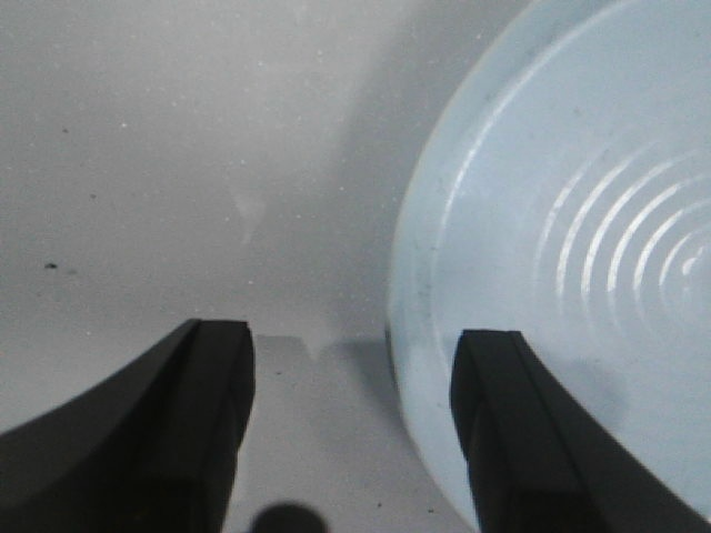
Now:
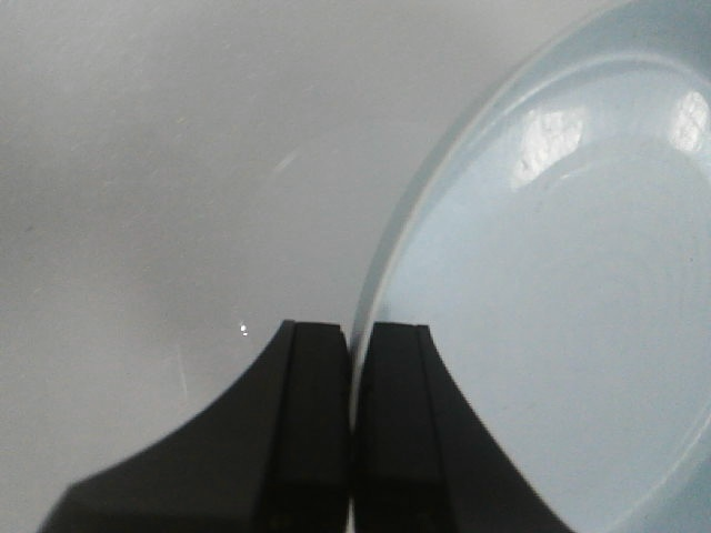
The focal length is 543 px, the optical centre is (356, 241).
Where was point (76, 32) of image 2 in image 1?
out of view
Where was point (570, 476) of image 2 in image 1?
out of view
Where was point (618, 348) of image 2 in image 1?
out of view
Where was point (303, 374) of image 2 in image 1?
on the gripper
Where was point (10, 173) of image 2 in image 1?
out of view
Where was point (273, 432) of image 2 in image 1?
on the gripper
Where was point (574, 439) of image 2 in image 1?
out of view
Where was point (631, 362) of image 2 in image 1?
out of view
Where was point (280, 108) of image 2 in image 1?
out of view
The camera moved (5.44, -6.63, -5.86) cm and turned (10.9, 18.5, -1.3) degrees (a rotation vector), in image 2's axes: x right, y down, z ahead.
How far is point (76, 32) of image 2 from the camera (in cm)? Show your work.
Same point in image 1: out of view, so can't triangulate
Depth ~ 18.4 cm
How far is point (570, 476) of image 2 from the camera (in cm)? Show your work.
Same point in image 1: out of view, so can't triangulate
Depth ~ 16.8 cm
